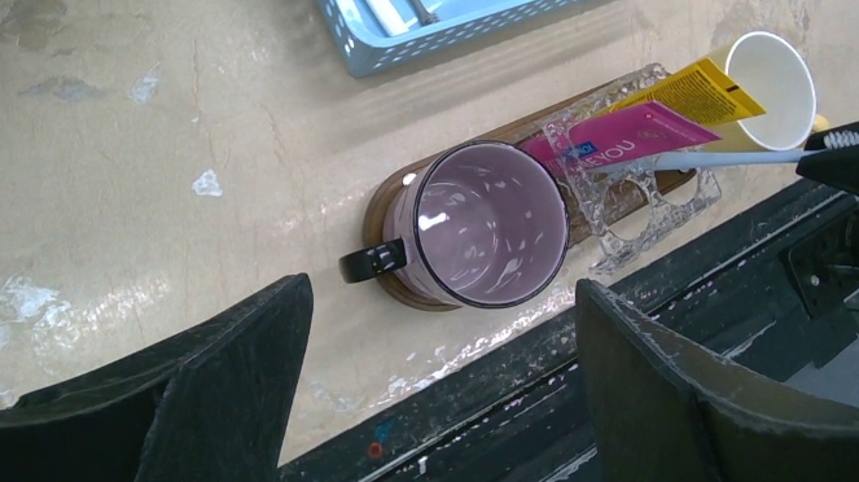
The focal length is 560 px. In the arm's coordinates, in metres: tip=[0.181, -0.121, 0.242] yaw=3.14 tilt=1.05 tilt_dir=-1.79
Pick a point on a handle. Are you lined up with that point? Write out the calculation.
Handle: at (380, 258)
Where the gripper would land, going straight down: (350, 290)
Gap right in the picture ≈ 0.012 m
Gap up in the picture ≈ 0.016 m
Picture right, in the arm's axes = (cos(yaw), sin(yaw)) = (cos(3.14), sin(3.14)) = (-1.000, 0.002)
Picture up, in the arm's axes = (-sin(yaw), cos(yaw)) = (-0.002, -1.000)
Move = gap right × picture right + gap up × picture up = 0.012 × (-1.000, 0.002) + 0.016 × (-0.002, -1.000) = (-0.012, -0.016) m
Goal = tip + move = (0.181, -0.121) + (-0.012, -0.016) = (0.169, -0.137) m
Distance to move = √((-0.012)² + (-0.016)²) = 0.02000 m
Lined up (within 0.02 m)? 0.02000 ≥ 0.02, so no
